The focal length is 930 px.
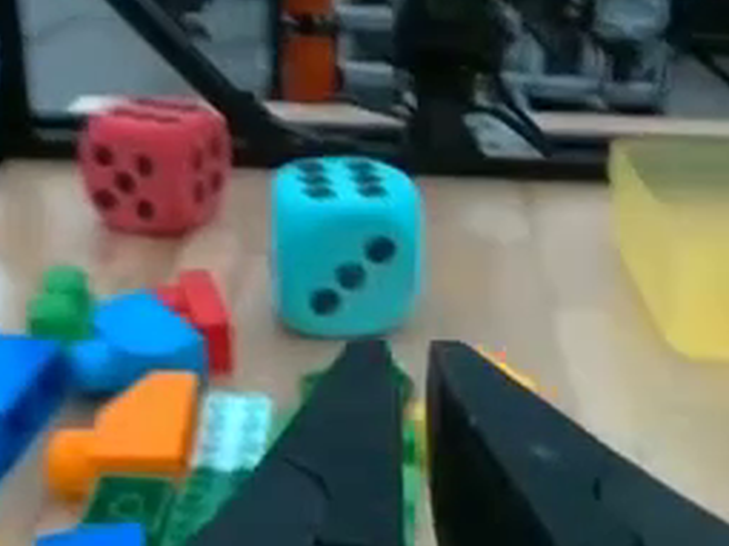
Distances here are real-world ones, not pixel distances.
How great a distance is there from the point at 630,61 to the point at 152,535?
2.159 m

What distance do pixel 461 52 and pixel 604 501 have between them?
2.210ft

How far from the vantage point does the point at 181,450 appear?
1.273ft

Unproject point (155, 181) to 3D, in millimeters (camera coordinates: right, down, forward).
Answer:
(-141, -62, 613)

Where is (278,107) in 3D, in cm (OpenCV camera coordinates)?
(-8.3, -15.8, 87.0)

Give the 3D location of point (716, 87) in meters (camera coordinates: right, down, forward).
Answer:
(1.298, -0.693, 3.445)

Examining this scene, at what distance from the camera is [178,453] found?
38.1 centimetres

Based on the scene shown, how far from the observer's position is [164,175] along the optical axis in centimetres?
61.0

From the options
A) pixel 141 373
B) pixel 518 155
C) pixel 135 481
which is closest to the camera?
pixel 135 481

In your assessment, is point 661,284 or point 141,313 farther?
point 661,284

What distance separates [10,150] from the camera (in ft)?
2.462

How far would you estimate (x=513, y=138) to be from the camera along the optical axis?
2.529ft

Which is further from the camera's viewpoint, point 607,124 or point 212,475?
point 607,124

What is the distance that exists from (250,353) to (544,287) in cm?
19.5

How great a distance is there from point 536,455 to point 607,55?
7.706 ft

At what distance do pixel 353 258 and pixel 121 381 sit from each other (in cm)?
13.7

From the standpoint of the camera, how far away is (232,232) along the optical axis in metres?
0.641

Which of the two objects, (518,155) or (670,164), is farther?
(518,155)

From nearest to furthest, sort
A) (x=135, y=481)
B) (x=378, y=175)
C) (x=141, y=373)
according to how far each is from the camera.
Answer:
(x=135, y=481) < (x=141, y=373) < (x=378, y=175)

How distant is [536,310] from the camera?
559 millimetres

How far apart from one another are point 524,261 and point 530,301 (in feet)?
0.191

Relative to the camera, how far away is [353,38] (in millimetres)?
2492

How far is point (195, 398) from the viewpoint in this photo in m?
0.424
